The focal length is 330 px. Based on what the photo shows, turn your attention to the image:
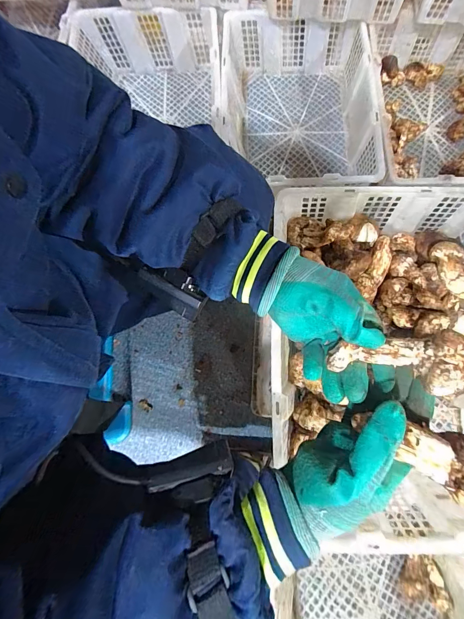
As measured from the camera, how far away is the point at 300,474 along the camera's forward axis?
280 mm

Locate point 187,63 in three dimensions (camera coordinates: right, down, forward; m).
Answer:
(-0.113, -0.690, 0.859)

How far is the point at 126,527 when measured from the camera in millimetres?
285

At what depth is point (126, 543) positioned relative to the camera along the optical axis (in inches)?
10.94

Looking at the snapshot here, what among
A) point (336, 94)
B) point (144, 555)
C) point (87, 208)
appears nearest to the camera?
point (144, 555)

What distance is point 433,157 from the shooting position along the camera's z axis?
2.421 feet

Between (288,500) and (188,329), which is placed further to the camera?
(188,329)

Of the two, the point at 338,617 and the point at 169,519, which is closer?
the point at 169,519

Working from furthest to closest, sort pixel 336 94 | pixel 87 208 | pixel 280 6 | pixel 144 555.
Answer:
pixel 336 94 → pixel 280 6 → pixel 87 208 → pixel 144 555

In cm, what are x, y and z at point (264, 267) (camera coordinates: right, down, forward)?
(3.4, -4.3, 29.8)

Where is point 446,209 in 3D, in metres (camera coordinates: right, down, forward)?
(0.363, -0.171, 0.482)

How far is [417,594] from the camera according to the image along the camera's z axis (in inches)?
25.07

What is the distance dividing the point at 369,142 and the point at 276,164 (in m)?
0.251

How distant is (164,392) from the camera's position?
31.91 inches

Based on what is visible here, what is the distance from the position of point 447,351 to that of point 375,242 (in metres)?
0.306

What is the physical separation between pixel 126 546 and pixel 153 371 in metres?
0.550

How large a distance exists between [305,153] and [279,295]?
674mm

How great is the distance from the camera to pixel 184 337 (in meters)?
0.817

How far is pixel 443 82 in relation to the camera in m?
0.739

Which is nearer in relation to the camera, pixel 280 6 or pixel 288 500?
pixel 288 500

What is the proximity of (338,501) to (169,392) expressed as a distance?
0.597 m

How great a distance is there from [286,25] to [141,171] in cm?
74.4

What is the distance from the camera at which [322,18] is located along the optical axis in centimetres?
66.3
